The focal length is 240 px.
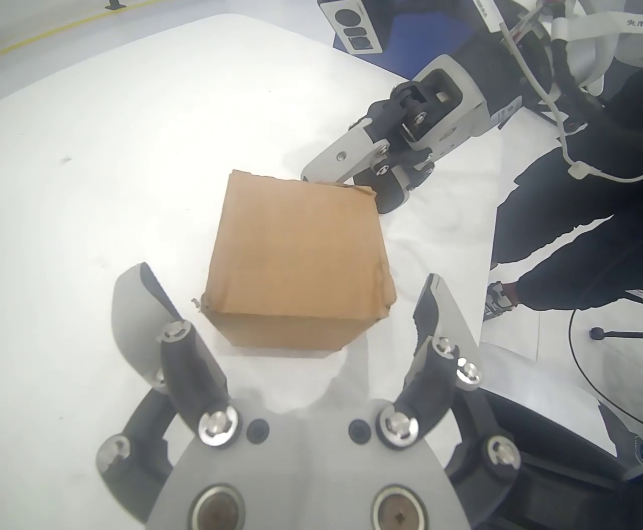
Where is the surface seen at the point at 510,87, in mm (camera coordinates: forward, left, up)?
(128, -114, 102)

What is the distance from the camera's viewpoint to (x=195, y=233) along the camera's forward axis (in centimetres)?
20.2

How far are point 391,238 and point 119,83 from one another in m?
0.39

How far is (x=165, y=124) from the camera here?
10.35 inches

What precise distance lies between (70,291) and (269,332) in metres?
0.16

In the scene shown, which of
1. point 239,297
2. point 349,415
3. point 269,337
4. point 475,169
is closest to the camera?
point 349,415

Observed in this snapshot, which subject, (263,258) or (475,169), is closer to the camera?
(263,258)

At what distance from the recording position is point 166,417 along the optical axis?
0.07m

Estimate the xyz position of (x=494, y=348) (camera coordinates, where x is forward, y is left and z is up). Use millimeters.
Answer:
(586, -460, -212)

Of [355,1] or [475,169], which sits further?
[475,169]

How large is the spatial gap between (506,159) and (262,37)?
203.8cm

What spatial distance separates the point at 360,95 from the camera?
0.36 meters

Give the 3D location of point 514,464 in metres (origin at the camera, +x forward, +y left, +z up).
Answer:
(0.057, -0.053, -0.052)

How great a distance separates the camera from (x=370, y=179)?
0.23 meters

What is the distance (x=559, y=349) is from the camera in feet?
3.26

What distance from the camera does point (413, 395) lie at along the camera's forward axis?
2.66 inches

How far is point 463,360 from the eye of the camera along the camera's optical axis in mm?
81

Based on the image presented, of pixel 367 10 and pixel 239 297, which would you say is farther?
pixel 367 10

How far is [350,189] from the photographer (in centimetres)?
14.3

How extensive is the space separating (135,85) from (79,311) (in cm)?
30.2

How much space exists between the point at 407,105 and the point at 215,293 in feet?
0.46

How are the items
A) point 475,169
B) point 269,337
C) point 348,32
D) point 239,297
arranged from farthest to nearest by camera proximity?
point 475,169 > point 348,32 > point 269,337 > point 239,297

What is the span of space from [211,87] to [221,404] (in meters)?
0.39
